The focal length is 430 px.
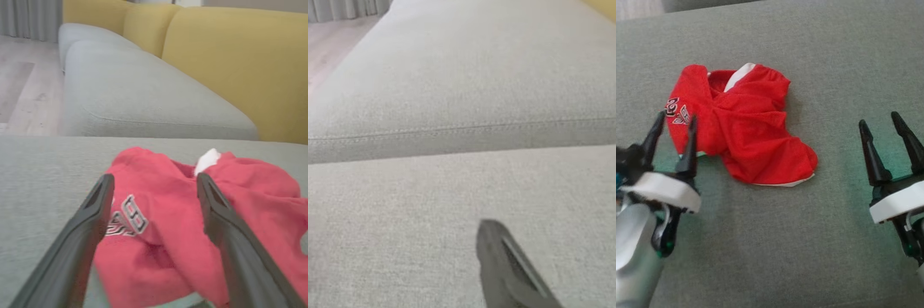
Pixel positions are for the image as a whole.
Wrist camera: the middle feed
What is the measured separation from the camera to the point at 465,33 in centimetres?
78.5

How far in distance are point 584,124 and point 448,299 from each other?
36.4 centimetres

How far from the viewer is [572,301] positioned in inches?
8.15

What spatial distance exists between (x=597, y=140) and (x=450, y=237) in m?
0.319

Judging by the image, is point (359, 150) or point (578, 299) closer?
point (578, 299)

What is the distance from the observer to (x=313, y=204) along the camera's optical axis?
299 mm

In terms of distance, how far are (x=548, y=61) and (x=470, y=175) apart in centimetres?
34.0

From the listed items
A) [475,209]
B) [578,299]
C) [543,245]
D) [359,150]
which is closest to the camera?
[578,299]

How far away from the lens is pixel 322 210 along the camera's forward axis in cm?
29.0

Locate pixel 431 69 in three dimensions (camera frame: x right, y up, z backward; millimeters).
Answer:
(-45, 122, -643)

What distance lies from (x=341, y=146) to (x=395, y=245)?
319 mm

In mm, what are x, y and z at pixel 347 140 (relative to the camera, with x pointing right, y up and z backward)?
(-146, 18, -540)

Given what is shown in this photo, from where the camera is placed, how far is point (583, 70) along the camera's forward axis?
0.602 meters

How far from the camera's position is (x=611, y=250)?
24.1 cm

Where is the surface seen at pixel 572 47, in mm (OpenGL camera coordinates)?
(154, 151, -676)

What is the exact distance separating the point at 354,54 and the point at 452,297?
0.727 meters

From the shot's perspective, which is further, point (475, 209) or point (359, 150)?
point (359, 150)

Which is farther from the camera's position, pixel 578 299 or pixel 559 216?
pixel 559 216

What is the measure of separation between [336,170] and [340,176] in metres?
0.019

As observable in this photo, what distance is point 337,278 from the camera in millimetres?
222

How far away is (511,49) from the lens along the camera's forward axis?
0.679m

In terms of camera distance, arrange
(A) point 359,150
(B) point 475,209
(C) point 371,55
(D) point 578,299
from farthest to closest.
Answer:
1. (C) point 371,55
2. (A) point 359,150
3. (B) point 475,209
4. (D) point 578,299

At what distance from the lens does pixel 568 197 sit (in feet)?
0.972
